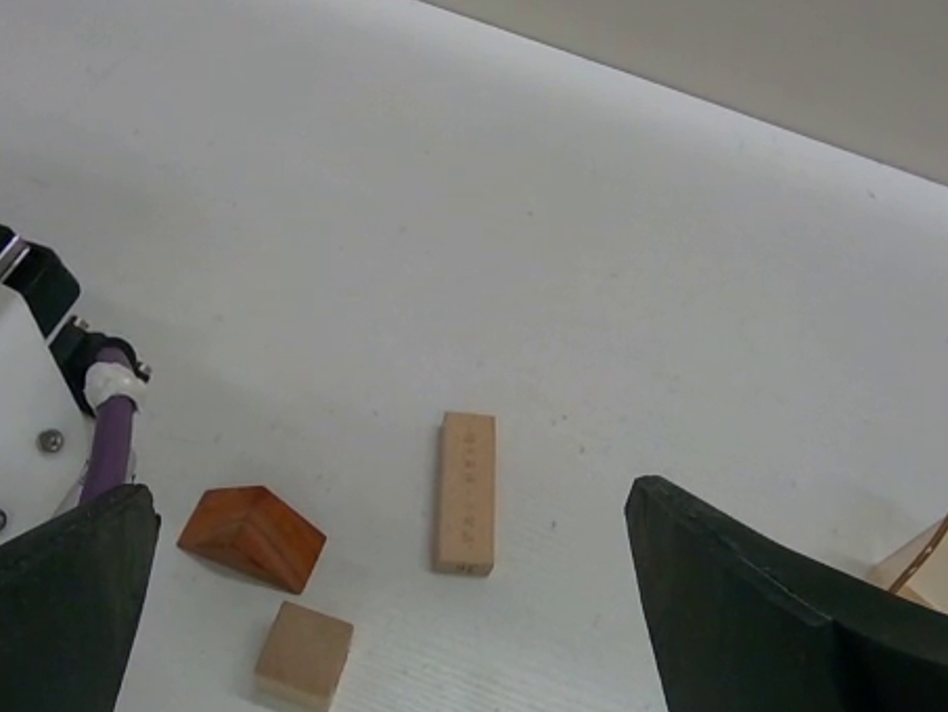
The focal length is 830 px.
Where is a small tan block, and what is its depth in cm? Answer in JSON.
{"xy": [302, 654], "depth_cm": 31.2}
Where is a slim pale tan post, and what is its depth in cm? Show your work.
Location: (465, 491)
Endpoints: (462, 573), (472, 412)
Size in the image = sqrt((472 - 462)**2 + (573 - 412)**2) = 161 px
Actual size ~ 7.7 cm
Depth = focal length * actual size / size in the image = 830 * 7.7 / 161 = 39.7 cm
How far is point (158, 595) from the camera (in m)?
0.346
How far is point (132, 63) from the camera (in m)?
0.519
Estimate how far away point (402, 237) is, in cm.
46.7
